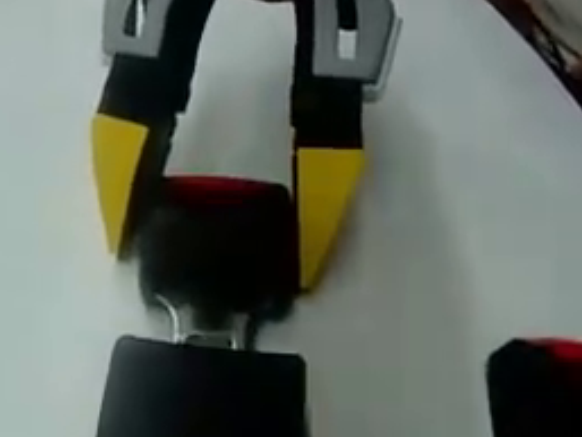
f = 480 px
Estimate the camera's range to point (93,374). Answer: 137 millimetres
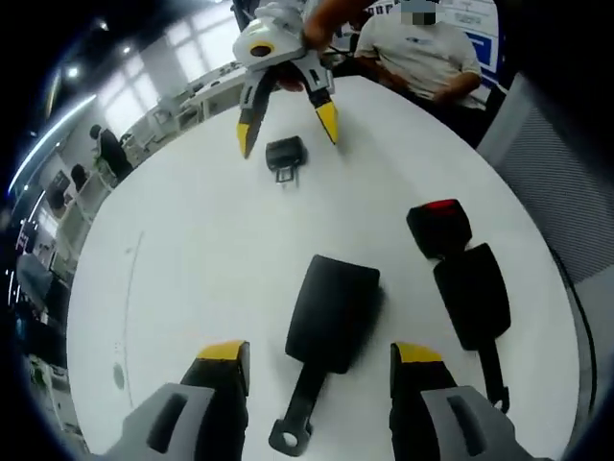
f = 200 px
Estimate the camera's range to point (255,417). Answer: 115 millimetres
